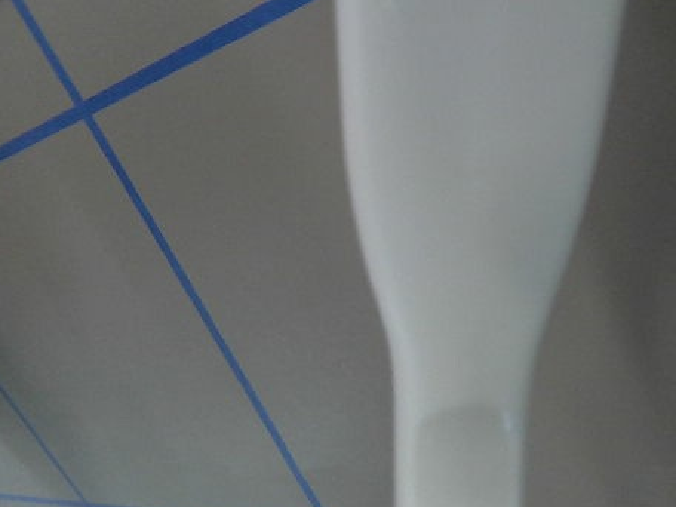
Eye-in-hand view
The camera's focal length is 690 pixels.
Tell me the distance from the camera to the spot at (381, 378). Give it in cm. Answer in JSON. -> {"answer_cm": 46.6}
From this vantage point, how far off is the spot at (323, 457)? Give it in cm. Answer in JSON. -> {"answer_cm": 54.9}
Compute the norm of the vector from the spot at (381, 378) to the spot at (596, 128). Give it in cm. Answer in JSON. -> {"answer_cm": 33.1}
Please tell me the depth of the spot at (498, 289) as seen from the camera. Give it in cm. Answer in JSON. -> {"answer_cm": 14.6}
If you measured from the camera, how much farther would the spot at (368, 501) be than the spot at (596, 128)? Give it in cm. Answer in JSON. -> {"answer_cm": 39.2}
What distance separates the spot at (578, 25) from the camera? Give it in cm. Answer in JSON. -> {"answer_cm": 14.3}
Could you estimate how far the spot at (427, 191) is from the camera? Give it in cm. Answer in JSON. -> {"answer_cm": 14.8}
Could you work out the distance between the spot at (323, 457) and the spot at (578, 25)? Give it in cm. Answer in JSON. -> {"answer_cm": 46.2}
